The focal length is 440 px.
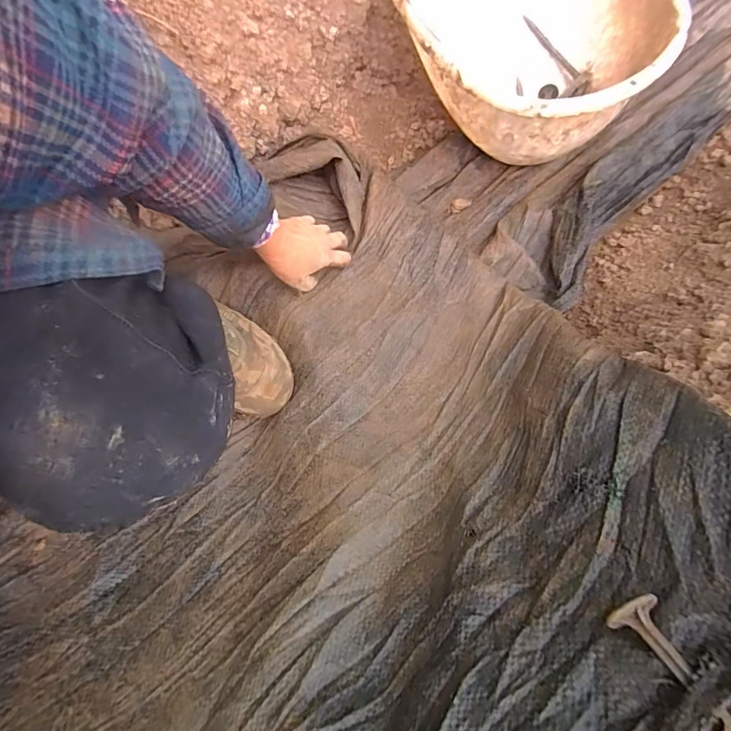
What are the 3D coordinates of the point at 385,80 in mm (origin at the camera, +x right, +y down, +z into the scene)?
(35, -488, 747)

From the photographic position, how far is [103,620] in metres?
0.45

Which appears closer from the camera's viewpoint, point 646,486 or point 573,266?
point 646,486

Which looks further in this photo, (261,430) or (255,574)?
(261,430)

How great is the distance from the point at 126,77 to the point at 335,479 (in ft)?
1.23

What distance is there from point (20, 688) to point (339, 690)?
31.3 centimetres

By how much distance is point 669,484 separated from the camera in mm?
315

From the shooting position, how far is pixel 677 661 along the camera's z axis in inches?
9.56

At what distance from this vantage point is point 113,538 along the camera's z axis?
19.81 inches

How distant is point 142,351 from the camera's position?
0.21m

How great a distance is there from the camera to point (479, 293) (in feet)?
1.94

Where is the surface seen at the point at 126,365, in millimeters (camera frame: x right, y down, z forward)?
(-112, 0, 205)

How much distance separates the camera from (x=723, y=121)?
29.74 inches

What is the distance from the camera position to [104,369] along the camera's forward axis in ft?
0.65

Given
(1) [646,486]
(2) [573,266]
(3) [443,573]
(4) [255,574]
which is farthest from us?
(2) [573,266]

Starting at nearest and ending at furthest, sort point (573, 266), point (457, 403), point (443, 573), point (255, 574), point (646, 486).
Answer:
point (646, 486)
point (443, 573)
point (255, 574)
point (457, 403)
point (573, 266)

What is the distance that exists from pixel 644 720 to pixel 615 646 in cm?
3.6

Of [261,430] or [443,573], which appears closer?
[443,573]

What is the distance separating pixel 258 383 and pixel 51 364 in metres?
0.34

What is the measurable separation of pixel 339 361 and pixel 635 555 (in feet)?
1.16

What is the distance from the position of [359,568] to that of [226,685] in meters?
0.15

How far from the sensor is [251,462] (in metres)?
0.54

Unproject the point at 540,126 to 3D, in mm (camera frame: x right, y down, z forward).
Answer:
(234, -321, 584)
